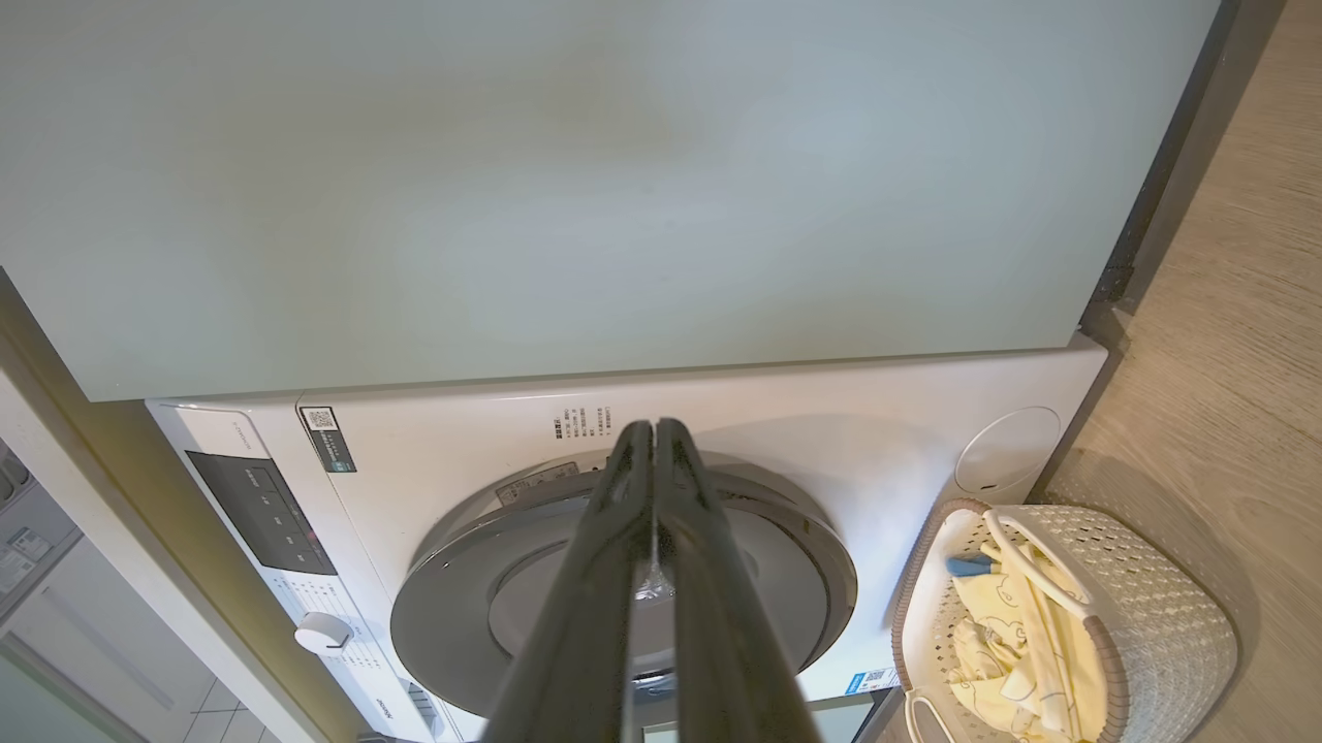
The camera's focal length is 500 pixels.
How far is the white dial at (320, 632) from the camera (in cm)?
51.0
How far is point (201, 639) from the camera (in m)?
0.464
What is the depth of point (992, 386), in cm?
43.6
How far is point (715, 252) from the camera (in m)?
0.342
